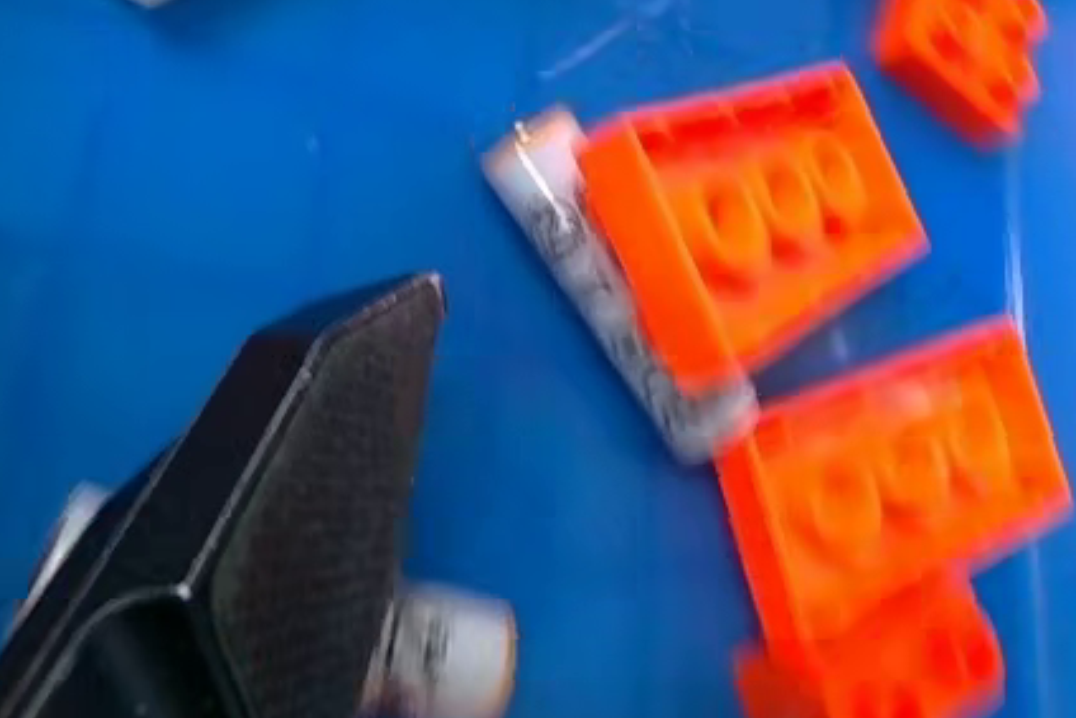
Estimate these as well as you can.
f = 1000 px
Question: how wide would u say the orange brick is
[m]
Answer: About 0.034 m.

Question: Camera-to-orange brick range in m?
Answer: About 0.131 m.

